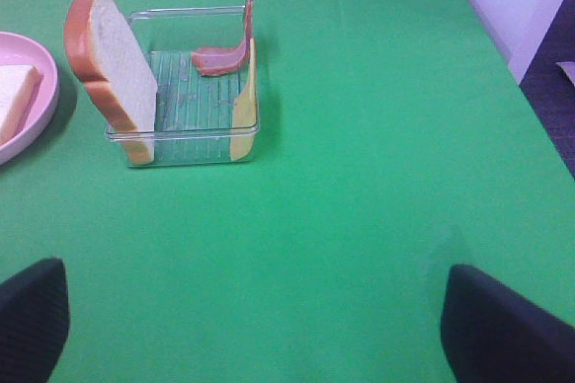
After turning this image 90 degrees to the right, is the upright bread slice @ x=116, y=62 in the top or bottom half?
Answer: top
To set a block down between the upright bread slice @ x=116, y=62 and the cheese square @ x=241, y=109 in the image, which side of the cheese square @ x=241, y=109 should it go on, right or left?
Answer: left
